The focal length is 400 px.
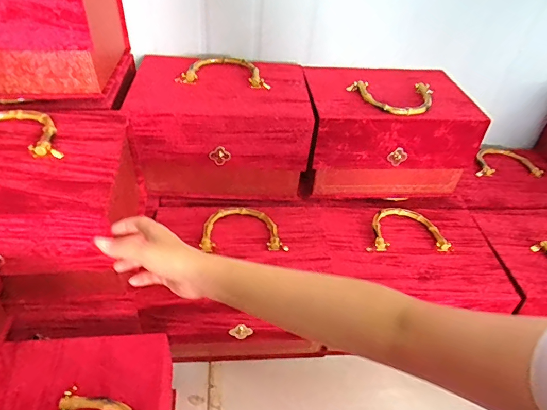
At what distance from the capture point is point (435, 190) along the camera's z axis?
2.601ft

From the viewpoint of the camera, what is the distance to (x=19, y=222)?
454 millimetres

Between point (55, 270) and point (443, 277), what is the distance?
1.895 feet

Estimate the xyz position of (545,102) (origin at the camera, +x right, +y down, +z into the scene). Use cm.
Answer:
(79.2, -29.9, 117.5)

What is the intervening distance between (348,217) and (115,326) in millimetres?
437

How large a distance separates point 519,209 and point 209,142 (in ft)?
2.088

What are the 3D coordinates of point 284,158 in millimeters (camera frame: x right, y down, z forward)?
(19, -79, 695)

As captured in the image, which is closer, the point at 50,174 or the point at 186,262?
the point at 186,262

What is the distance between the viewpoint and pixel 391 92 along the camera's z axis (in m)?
0.767

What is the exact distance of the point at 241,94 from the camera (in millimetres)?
688

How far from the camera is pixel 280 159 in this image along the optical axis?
2.279 feet

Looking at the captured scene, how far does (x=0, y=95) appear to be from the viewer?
0.587m

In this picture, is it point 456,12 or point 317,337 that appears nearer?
point 317,337

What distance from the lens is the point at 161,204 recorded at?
0.726 metres

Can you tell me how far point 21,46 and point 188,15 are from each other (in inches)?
11.79

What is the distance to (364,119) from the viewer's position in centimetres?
67.5

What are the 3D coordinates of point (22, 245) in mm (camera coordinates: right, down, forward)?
(-295, 48, 475)

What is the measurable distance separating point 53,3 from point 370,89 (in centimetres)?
51.9

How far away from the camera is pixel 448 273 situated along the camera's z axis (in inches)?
26.59

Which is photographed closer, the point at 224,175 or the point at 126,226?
the point at 126,226

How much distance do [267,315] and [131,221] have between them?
0.648ft

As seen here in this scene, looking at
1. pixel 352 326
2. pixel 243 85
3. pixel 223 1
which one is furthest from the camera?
pixel 223 1

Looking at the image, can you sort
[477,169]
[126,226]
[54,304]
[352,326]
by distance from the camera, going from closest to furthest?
[352,326] → [126,226] → [54,304] → [477,169]
